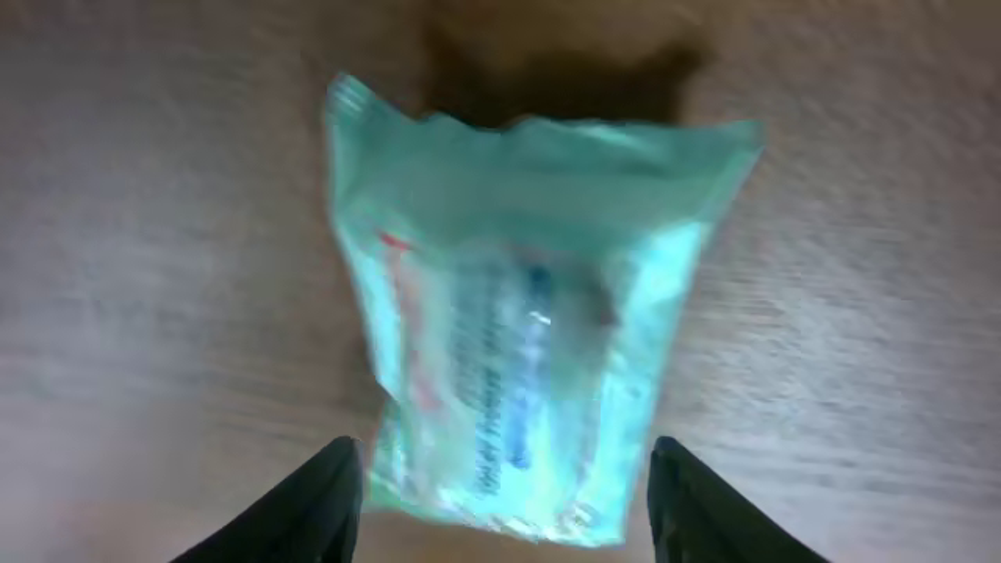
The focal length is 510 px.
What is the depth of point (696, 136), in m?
0.097
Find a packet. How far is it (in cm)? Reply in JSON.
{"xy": [524, 344], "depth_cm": 9.4}
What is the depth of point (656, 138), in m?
0.097
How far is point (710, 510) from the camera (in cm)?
6.6
